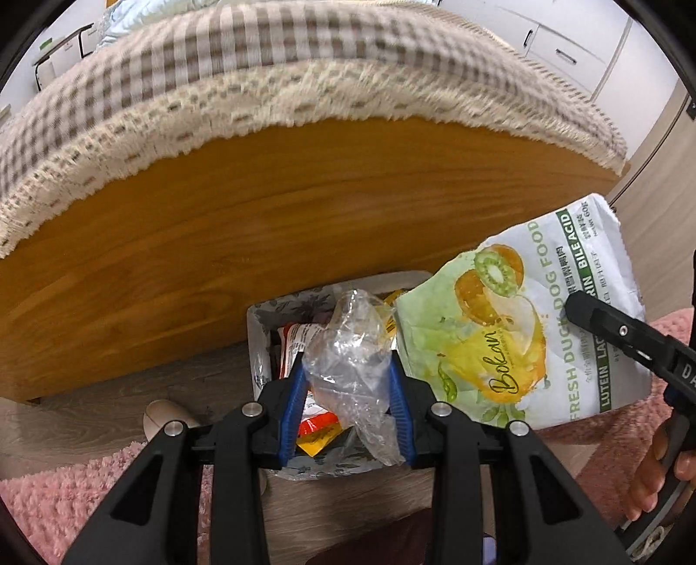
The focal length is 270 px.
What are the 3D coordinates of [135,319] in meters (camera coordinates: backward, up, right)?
(-0.220, -0.028, -0.224)

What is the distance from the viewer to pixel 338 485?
37.3cm

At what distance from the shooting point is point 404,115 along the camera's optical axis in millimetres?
137

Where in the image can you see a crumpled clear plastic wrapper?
(352,365)

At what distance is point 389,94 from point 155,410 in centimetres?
52.0

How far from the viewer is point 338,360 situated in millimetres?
102

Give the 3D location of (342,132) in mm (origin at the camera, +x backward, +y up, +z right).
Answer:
(-137, 94, -1)

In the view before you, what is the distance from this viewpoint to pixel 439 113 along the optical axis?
14.0 cm

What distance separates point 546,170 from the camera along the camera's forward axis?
0.246 m

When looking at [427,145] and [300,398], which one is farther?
[427,145]

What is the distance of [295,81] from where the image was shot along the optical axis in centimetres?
10.2

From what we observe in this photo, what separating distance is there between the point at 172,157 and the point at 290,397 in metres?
0.129

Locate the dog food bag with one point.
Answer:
(526, 330)

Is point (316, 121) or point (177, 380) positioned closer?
point (316, 121)

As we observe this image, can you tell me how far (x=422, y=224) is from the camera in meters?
0.282

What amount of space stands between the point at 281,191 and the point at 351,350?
119 mm

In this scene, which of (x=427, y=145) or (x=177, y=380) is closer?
(x=427, y=145)

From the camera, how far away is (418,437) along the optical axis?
7.0 centimetres

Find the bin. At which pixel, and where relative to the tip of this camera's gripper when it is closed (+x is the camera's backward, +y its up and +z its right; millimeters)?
[257, 313], offset (-182, 11, -106)

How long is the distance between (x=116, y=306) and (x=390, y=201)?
27.5 cm
